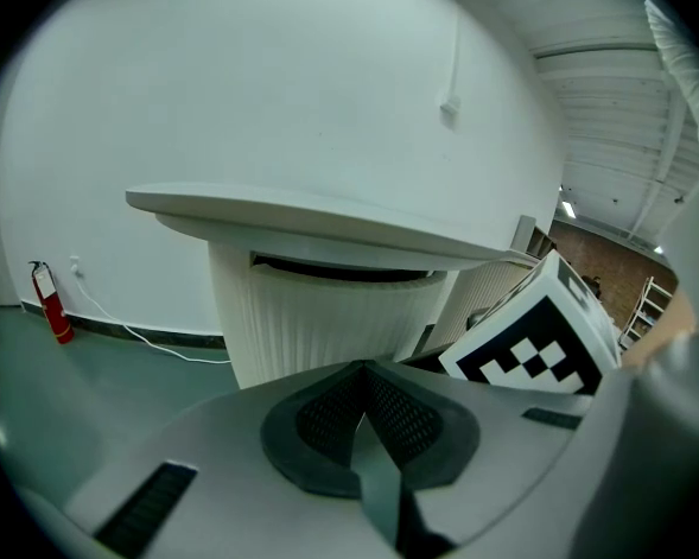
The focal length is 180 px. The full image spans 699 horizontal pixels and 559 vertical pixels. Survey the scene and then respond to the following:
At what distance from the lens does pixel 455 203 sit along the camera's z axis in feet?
2.594

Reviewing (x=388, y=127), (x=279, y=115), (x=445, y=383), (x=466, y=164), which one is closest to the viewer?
(x=445, y=383)

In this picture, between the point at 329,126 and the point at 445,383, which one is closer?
the point at 445,383

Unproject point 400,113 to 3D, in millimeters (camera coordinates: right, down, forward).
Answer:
(195, -662, 535)

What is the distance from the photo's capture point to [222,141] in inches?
17.19

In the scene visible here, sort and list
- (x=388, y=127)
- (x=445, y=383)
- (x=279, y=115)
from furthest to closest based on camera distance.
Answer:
(x=388, y=127)
(x=279, y=115)
(x=445, y=383)

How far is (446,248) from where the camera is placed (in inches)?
2.99

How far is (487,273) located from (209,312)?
45.01 inches

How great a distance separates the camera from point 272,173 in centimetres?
53.8

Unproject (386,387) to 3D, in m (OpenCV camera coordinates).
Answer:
(0.018, 0.055, 0.082)

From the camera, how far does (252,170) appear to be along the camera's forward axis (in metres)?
0.512

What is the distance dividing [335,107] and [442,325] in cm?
99.4

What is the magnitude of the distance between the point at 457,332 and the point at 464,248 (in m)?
0.774

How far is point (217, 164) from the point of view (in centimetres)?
46.6

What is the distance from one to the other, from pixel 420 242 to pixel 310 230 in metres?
0.043

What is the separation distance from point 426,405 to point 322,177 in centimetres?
68.9

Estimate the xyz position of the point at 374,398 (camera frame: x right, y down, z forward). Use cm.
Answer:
(1.4, 6.8, 9.1)

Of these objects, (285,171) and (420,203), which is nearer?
(285,171)

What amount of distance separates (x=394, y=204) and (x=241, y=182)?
59.7 centimetres

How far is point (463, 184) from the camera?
2.476ft

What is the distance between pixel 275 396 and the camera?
64 millimetres

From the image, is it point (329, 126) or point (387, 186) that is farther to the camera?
point (387, 186)

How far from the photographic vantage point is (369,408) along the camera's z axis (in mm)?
95
